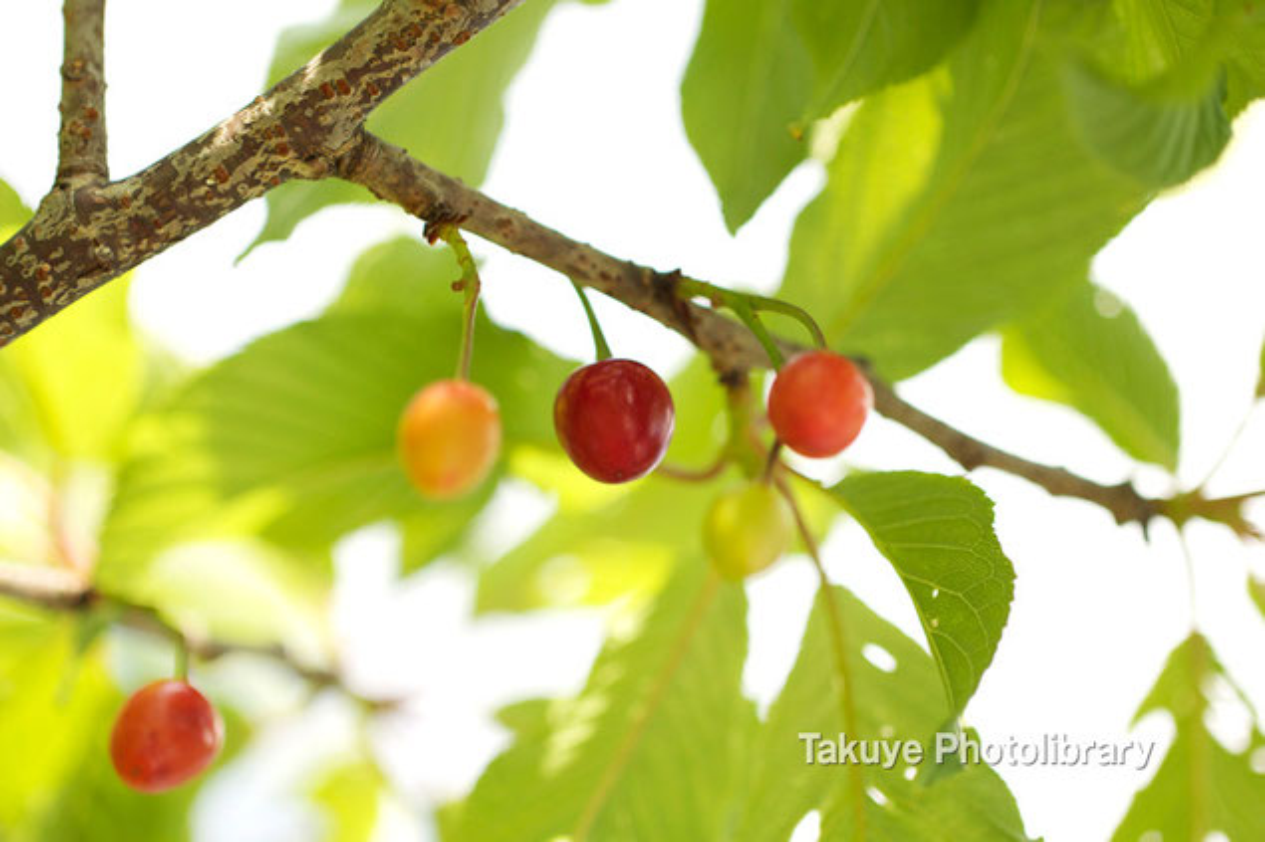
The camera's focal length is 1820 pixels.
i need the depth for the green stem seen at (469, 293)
approx. 21.6 cm
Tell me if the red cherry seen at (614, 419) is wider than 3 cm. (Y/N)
N
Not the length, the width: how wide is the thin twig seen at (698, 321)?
approx. 0.6 cm
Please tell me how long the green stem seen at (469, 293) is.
approx. 1.8 cm
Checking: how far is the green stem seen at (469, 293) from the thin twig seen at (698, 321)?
approx. 3.1 cm
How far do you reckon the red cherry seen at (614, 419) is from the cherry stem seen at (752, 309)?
approx. 2.1 cm
